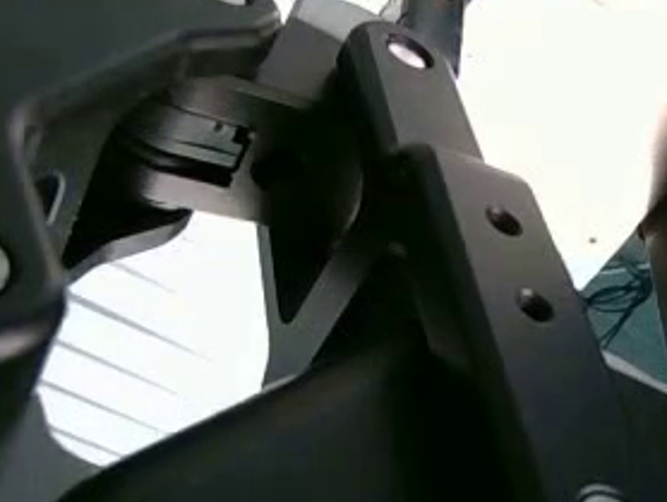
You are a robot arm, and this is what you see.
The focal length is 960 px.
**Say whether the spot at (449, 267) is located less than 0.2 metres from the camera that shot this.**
Yes

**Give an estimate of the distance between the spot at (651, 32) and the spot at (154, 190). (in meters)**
0.079 metres

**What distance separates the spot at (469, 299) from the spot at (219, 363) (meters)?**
0.506 metres

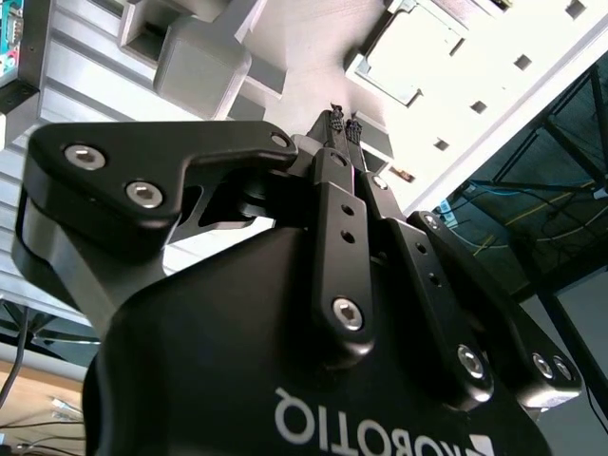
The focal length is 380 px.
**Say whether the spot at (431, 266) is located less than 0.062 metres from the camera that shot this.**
No

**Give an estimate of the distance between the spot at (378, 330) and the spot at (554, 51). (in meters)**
0.278 metres

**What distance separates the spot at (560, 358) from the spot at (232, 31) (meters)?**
0.151 metres

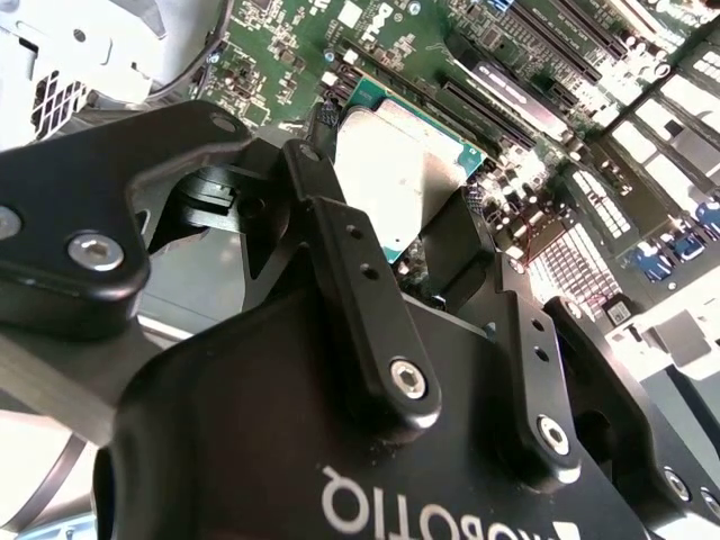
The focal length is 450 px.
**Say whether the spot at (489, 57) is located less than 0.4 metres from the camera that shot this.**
Yes

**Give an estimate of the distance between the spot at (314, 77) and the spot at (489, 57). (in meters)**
0.124 metres

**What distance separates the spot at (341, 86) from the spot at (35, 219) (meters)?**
0.279 metres

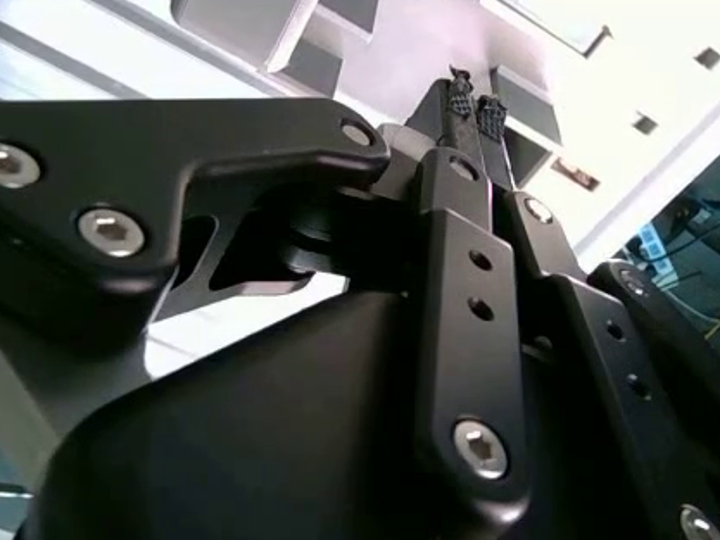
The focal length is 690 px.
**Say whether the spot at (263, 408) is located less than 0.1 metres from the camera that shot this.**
Yes

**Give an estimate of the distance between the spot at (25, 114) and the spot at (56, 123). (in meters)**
0.004 metres

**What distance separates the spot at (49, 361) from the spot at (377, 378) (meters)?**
0.037 metres

